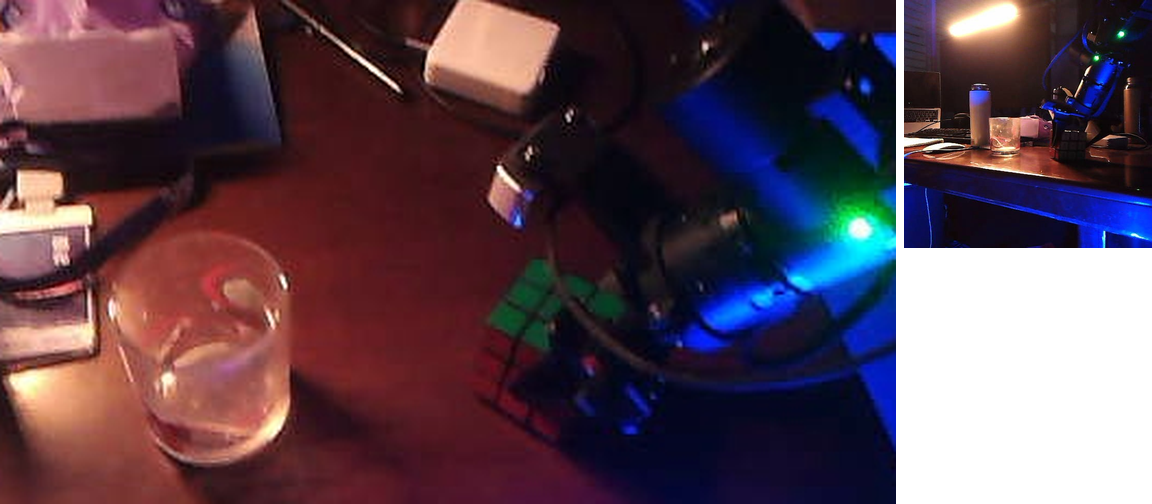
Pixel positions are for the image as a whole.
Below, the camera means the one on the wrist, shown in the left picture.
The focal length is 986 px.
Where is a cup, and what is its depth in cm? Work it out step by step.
Position in the image: (199, 372)
Edges: (200, 229), (200, 465)
Apparent size = 465 - 229 = 236 px
True size ≈ 11.6 cm
Distance = focal length × true size / apparent size = 986 × 11.6 / 236 = 48.5 cm
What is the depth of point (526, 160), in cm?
45.3
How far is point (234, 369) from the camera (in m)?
0.448
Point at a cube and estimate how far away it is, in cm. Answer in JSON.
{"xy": [528, 349], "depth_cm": 48.1}
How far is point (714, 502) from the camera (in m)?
0.502
